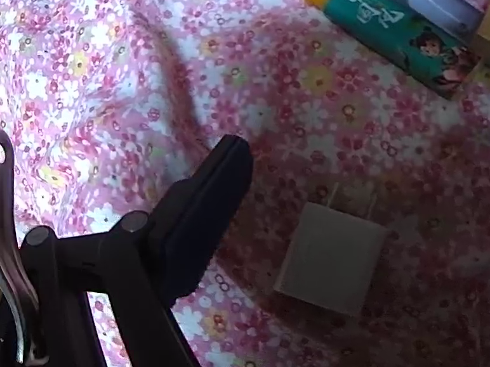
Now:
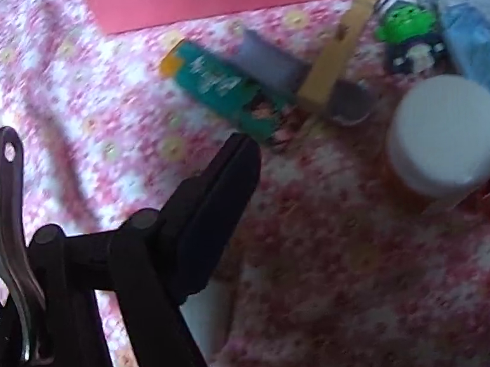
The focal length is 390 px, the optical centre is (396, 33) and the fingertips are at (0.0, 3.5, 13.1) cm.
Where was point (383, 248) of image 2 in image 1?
out of view
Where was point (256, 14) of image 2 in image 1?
out of view
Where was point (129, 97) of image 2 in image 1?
[262, 21]
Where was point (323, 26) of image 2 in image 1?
out of view
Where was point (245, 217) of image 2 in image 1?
[400, 160]
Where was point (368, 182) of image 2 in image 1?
out of view
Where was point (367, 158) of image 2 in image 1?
out of view
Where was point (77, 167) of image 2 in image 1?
[190, 89]
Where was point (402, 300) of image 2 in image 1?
out of view
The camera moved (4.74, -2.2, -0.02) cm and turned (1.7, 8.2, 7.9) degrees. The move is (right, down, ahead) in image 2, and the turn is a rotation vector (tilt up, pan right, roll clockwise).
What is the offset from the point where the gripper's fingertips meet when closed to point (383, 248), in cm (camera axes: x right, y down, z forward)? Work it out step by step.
Same point in image 1: out of view, so can't triangulate
Estimated depth ≈ 12.9 cm
Right of the camera ≈ -0.5 cm
Down from the camera ≈ 8.0 cm
From the fingertips = (right, down, depth) − fingertips = (-0.5, 8.0, 12.9) − (0.0, 3.5, 13.1) = (-0.5, 4.5, -0.2) cm
Is that point where the fingertips would close? no
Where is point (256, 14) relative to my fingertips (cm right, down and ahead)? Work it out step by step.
Same point in image 1: out of view, so can't triangulate
Estimated depth ≈ 19.3 cm
Right of the camera ≈ -7.3 cm
Down from the camera ≈ -1.0 cm
From the fingertips = (right, down, depth) − fingertips = (-7.3, -1.0, 19.3) − (0.0, 3.5, 13.1) = (-7.3, -4.5, 6.2) cm
Is that point where the fingertips would close? no
